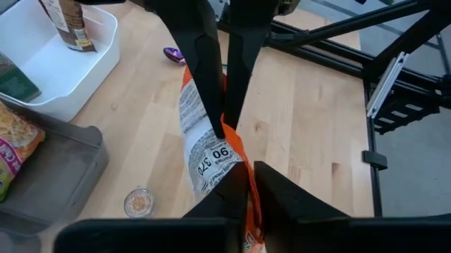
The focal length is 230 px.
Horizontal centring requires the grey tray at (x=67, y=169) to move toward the right.
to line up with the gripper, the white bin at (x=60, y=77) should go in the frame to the right.
